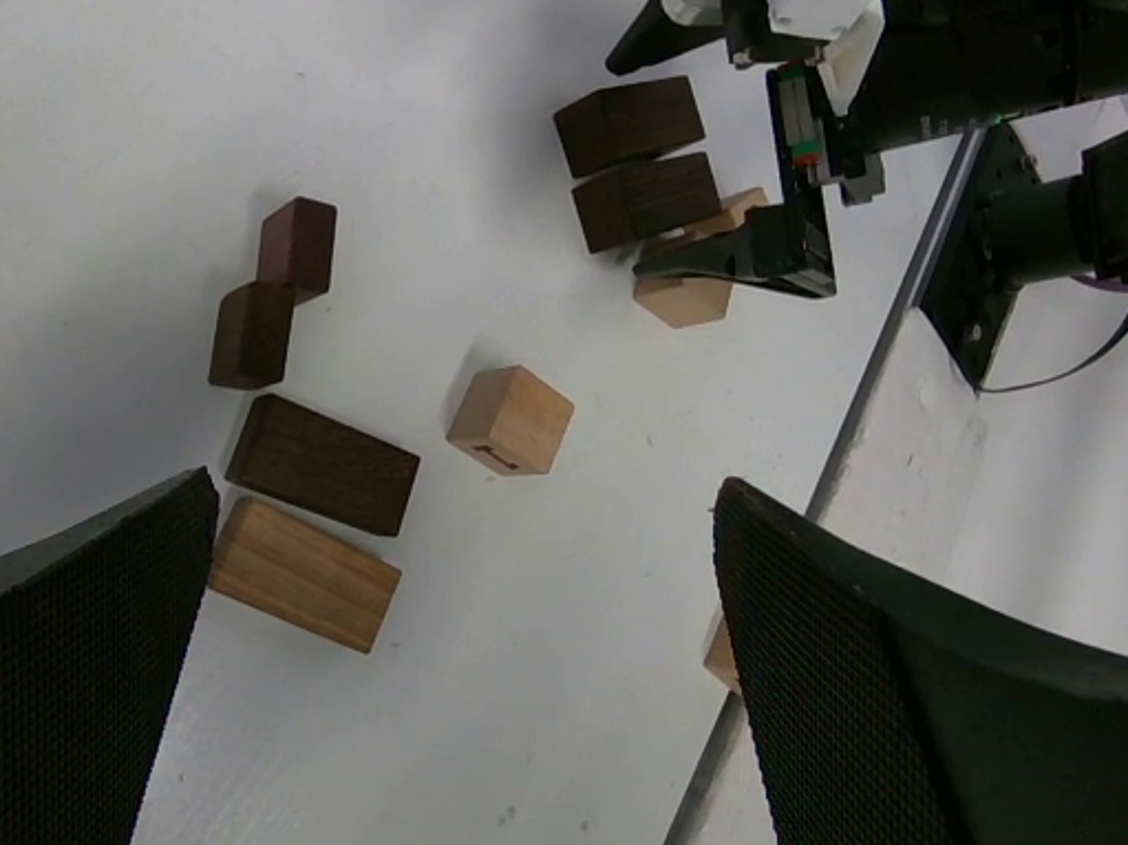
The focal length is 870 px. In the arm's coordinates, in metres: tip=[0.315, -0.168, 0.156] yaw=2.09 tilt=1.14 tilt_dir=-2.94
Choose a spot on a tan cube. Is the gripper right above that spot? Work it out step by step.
Tan cube: pixel (513, 420)
Where the gripper would land: (212, 501)
Error right in the picture ≈ 0.096 m
Error up in the picture ≈ 0.031 m
Picture right, in the arm's axes = (cos(yaw), sin(yaw)) = (cos(2.09), sin(2.09)) = (-0.496, 0.868)
Picture up, in the arm's axes = (-sin(yaw), cos(yaw)) = (-0.868, -0.496)
Move = error right · picture right + error up · picture up = 0.096 · (-0.496, 0.868) + 0.031 · (-0.868, -0.496) = (-0.075, 0.068) m
Goal = tip + move = (0.315, -0.168) + (-0.075, 0.068) = (0.240, -0.100) m
Distance to move = √((-0.075)² + 0.068²) = 0.101 m
Lined up (within 0.02 m)? 0.101 ≥ 0.02, so no
